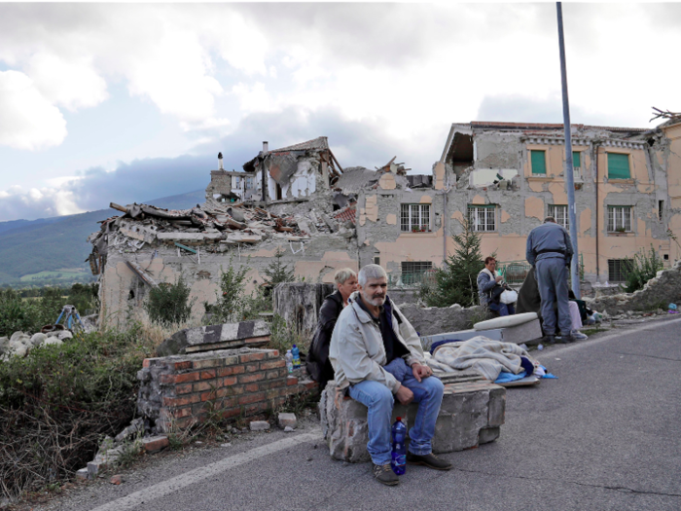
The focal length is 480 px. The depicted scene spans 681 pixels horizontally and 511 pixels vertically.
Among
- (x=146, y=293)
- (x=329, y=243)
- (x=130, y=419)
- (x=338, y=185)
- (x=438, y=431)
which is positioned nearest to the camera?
(x=438, y=431)

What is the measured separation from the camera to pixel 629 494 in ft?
10.7

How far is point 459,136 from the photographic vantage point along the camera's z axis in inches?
1166

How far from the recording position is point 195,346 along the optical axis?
18.1ft

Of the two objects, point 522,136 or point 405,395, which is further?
point 522,136

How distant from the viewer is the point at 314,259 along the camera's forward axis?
23.8 meters

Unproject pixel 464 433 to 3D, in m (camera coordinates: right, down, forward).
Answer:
(1.08, 1.55, 4.21)

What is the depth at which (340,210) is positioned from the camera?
29.1 metres

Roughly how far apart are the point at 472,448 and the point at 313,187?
29.4m

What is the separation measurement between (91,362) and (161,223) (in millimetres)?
17057

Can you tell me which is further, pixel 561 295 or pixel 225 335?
pixel 561 295

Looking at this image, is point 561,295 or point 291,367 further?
point 561,295

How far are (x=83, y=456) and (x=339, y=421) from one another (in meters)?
2.53

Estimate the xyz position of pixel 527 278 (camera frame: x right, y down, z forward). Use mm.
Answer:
(3826, 477, 9898)

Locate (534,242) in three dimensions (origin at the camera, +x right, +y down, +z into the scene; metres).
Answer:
(3.80, -0.25, 9.48)

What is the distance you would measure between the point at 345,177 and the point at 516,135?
41.9 ft

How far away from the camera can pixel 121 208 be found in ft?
68.2

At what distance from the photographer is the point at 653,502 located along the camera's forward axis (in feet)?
10.3

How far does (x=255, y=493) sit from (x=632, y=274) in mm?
14023

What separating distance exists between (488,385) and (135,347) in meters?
4.11

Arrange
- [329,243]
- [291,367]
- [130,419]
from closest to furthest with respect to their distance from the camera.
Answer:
[130,419], [291,367], [329,243]

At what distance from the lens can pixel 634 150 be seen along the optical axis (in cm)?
2794

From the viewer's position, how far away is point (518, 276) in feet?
74.0
